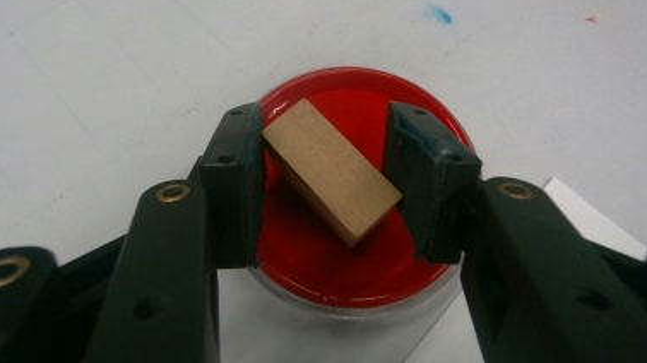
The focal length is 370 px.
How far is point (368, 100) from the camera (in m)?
0.123
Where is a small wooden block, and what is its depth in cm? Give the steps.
Pixel: (351, 196)
Opposite edges: (276, 121), (377, 222)
Span in the image = sqrt((377 - 276)^2 + (222 - 121)^2) = 143 px
Actual span ≈ 3.2 cm
Distance from the camera = focal length * actual span / span in the image = 370 * 3.2 / 143 = 8.3 cm
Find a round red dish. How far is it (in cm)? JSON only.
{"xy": [367, 276], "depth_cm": 10.2}
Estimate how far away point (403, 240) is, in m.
0.105
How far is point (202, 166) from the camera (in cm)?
6.6
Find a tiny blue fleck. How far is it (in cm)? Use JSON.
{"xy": [433, 12], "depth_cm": 15.2}
